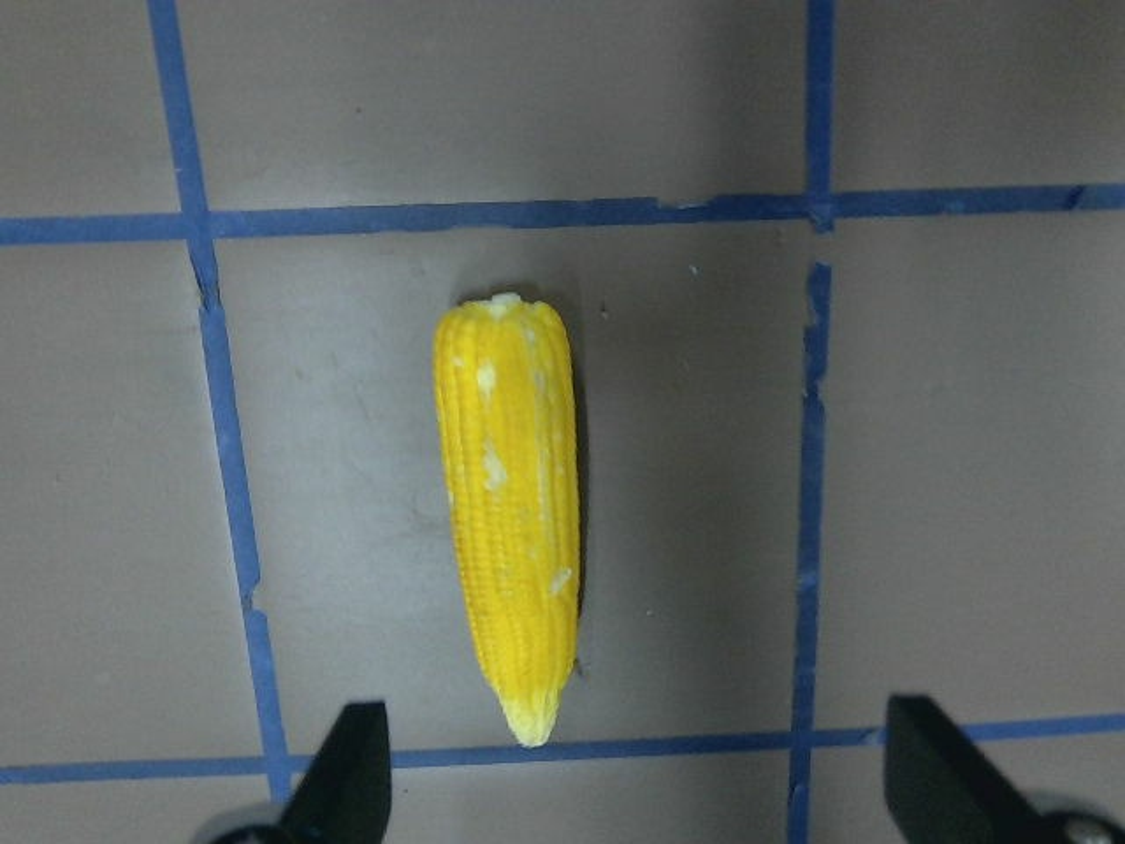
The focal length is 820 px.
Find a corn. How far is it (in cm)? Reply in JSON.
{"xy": [501, 352], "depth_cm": 27.6}
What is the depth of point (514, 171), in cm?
30.5
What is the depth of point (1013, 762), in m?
0.385
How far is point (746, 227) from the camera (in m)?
0.314
